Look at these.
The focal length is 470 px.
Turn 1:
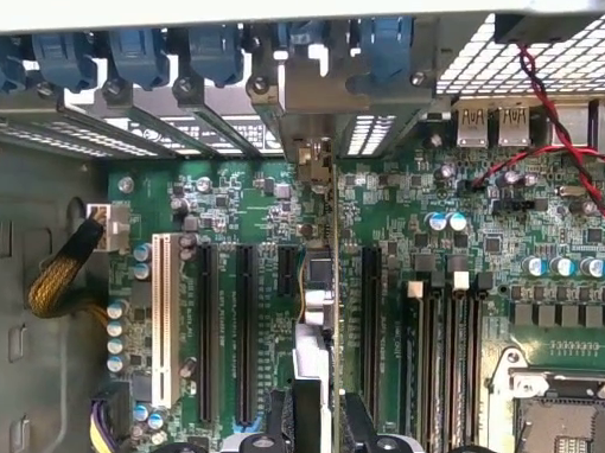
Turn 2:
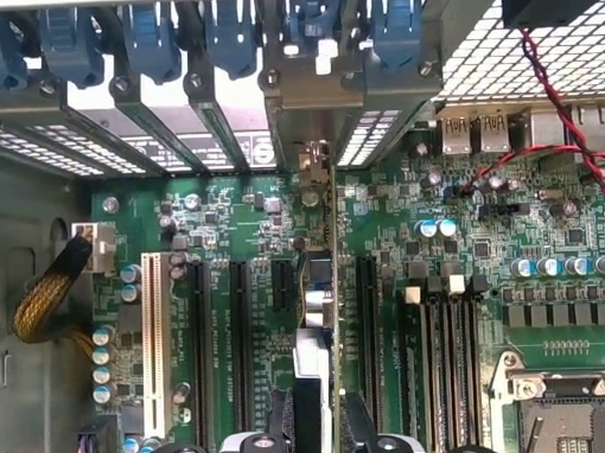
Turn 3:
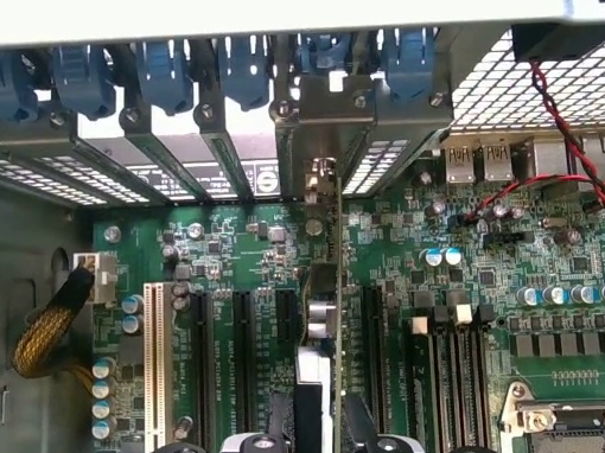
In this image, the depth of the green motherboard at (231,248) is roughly 22.9cm.
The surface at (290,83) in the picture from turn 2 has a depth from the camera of 12.4cm.
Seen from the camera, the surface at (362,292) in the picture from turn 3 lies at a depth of 22.6cm.
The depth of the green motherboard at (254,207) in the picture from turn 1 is 23.4cm.
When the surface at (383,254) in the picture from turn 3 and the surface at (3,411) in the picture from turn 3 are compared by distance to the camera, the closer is the surface at (3,411) in the picture from turn 3.
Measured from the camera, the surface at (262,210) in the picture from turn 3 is 23.2cm away.
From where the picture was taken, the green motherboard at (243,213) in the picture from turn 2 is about 23.1cm away.
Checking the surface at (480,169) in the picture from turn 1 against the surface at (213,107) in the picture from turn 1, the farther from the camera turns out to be the surface at (480,169) in the picture from turn 1.
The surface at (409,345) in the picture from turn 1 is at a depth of 21.4cm.
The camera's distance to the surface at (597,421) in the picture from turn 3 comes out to 22.2cm.
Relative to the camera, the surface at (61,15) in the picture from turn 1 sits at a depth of 8.4cm.
